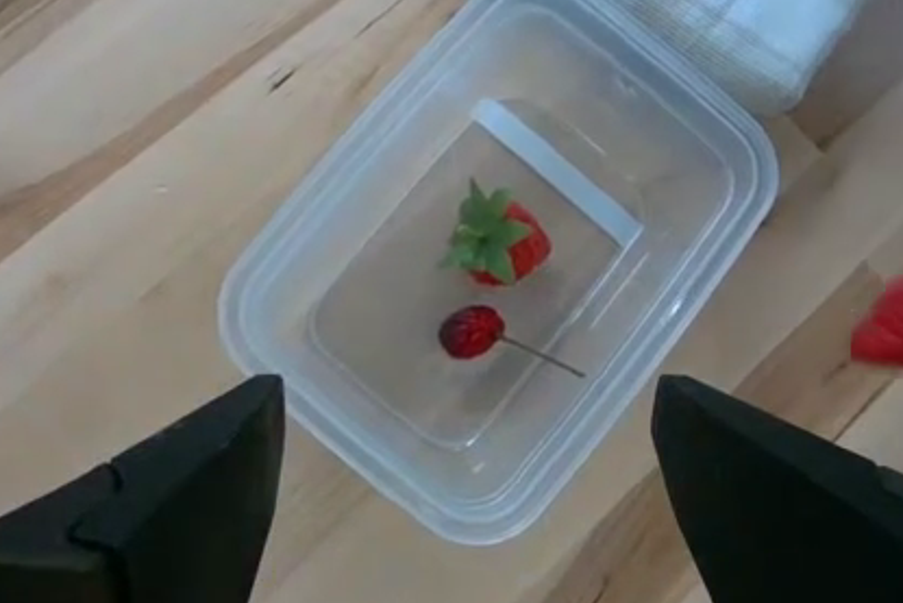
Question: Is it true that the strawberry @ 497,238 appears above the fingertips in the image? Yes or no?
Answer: Yes.

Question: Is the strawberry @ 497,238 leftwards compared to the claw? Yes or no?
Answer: No.

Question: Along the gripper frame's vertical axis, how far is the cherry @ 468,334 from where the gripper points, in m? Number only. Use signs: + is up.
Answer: -0.052

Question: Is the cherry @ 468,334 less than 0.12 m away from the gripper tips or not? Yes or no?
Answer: No.

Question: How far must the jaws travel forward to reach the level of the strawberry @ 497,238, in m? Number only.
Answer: 0.140

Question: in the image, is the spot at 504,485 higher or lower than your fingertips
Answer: Lower.

